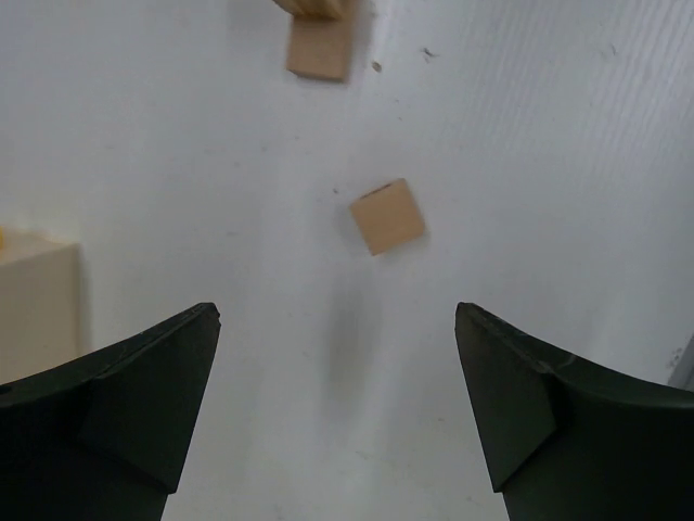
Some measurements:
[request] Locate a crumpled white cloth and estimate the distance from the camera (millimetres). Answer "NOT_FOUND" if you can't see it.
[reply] NOT_FOUND
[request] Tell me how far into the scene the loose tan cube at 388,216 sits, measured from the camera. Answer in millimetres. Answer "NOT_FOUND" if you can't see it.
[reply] 237
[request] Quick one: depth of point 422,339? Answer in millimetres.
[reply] 272
